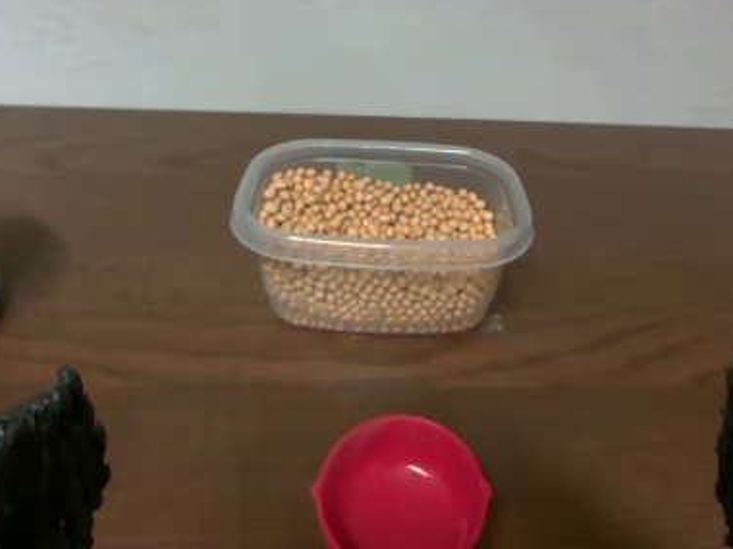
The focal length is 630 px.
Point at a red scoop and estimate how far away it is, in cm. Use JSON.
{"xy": [402, 490], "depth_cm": 25.2}
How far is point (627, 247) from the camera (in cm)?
44.4
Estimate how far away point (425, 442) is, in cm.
25.5
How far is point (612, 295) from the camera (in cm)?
39.4
